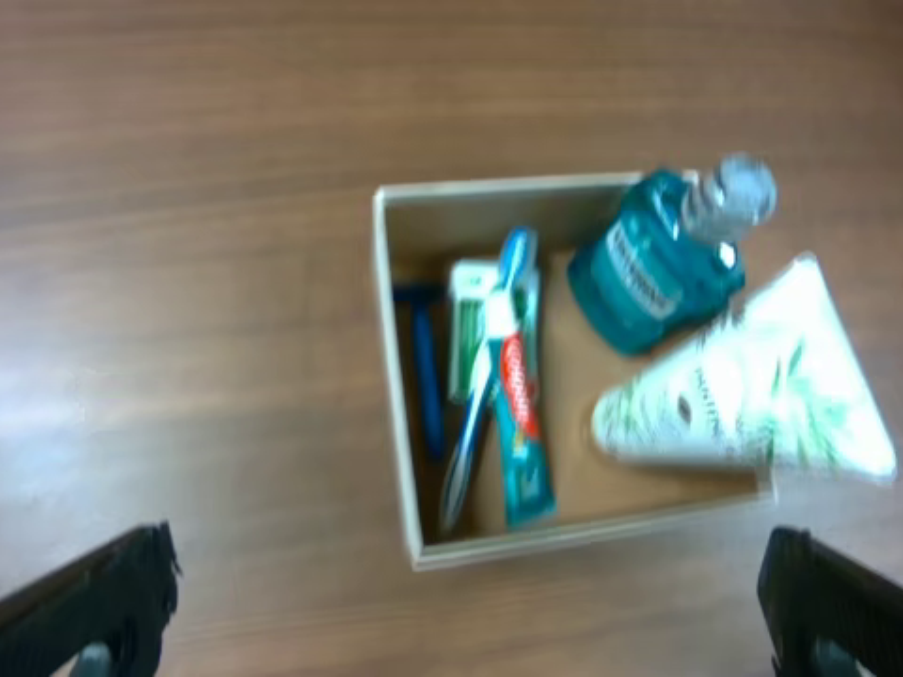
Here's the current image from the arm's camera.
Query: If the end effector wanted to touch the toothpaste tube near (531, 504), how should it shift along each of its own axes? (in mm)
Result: In the gripper frame, the offset from the fingertips to the toothpaste tube near (531, 504) is 37 millimetres to the right, 187 millimetres down and 225 millimetres forward.
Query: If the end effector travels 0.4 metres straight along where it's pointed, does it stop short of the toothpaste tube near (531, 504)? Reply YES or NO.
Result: NO
